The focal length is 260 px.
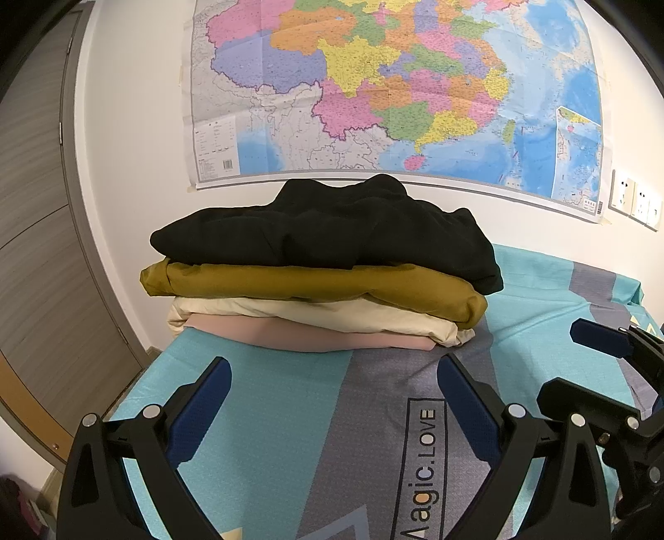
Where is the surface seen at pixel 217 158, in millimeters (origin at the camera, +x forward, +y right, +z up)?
(457, -246, 271)

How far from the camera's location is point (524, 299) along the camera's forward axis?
12.43 inches

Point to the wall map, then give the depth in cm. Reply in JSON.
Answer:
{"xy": [394, 83], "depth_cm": 30.4}

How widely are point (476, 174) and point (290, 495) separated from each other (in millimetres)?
478

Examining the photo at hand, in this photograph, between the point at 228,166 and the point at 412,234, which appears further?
the point at 228,166

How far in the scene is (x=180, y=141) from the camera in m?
0.454

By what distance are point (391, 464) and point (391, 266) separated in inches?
6.63

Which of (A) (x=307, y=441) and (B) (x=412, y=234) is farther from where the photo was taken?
(B) (x=412, y=234)

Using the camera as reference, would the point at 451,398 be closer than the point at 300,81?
Yes

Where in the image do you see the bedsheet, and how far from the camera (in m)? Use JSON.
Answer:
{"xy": [291, 436], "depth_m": 0.181}

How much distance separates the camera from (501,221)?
0.373 m

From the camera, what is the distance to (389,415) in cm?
19.5

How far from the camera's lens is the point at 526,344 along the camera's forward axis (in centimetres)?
24.1

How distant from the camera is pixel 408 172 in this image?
382 mm

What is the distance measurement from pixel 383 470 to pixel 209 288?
24.6 centimetres

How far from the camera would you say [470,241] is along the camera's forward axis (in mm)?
247

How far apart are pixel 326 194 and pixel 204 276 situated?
0.203 metres

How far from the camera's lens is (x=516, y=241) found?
1.242 feet

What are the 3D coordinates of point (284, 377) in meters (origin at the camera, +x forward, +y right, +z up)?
(0.234, -0.047, -0.089)
